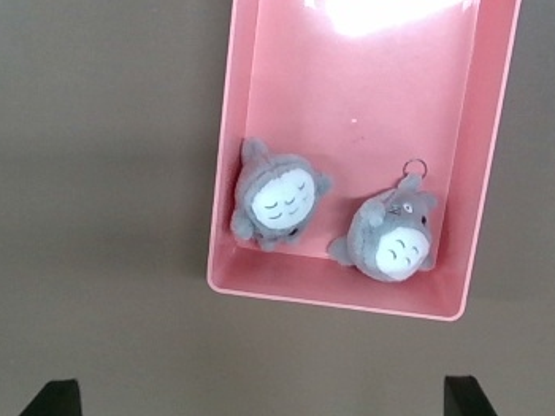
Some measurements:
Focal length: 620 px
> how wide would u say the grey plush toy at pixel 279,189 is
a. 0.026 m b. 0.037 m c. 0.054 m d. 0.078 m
d
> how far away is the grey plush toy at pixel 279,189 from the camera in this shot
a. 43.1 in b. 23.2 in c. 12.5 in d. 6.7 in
b
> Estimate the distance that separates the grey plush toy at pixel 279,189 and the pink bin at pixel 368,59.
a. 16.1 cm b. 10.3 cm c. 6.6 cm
a
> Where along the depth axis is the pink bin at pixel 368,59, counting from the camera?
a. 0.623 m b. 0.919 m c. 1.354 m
a
